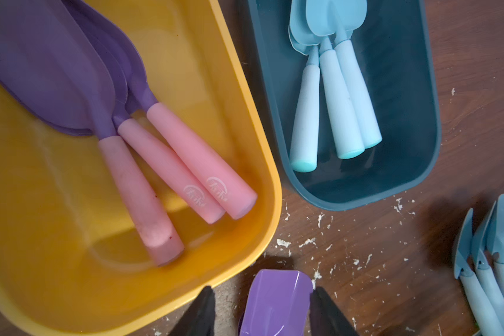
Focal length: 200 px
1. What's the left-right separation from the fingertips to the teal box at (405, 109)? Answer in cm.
right by 15.6 centimeters
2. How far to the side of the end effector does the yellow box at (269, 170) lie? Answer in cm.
right by 0.6 centimeters
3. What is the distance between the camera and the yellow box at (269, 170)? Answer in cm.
13.8 centimeters
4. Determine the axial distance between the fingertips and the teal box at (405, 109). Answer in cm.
15.5 centimeters
